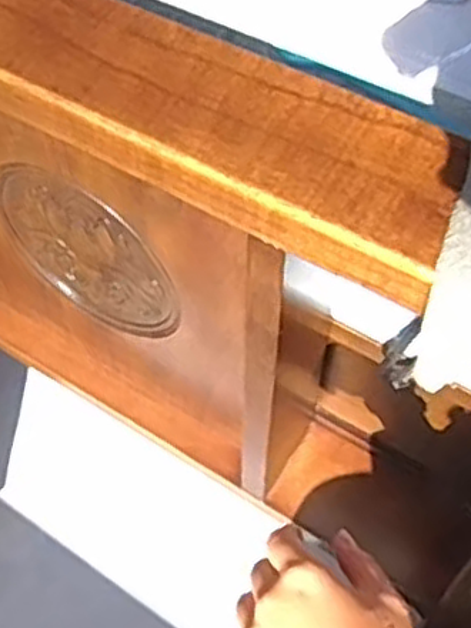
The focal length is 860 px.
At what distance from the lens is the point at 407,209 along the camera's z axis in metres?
0.457

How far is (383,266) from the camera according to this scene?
45.3 cm

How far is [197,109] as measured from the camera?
0.497 metres

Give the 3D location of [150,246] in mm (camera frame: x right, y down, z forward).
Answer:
(-65, -52, 652)

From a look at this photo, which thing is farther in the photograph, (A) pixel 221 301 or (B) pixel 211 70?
(A) pixel 221 301

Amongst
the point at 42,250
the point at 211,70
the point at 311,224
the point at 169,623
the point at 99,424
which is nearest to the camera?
the point at 311,224

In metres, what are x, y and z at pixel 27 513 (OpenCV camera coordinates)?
(-0.227, 0.217, 0.950)

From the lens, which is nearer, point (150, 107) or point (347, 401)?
point (150, 107)

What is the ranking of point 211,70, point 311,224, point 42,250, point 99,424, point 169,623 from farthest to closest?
1. point 99,424
2. point 169,623
3. point 42,250
4. point 211,70
5. point 311,224

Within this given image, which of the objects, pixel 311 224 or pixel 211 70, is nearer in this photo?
pixel 311 224

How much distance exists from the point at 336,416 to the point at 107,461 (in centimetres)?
28.1

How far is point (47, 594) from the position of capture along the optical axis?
0.904 m

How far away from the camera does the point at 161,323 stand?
2.453 ft

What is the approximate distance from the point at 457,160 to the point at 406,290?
8.0cm

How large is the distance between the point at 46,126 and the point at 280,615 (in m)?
0.309

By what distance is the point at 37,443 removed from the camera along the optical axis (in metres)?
0.989

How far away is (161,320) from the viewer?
0.744 metres

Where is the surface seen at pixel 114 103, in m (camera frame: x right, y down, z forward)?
(-0.071, -0.124, 0.497)

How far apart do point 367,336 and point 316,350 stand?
0.081m

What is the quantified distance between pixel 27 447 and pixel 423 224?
0.662 m

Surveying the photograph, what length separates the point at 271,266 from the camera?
52.1cm

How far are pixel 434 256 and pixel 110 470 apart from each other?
2.027 ft

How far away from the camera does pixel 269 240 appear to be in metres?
0.488
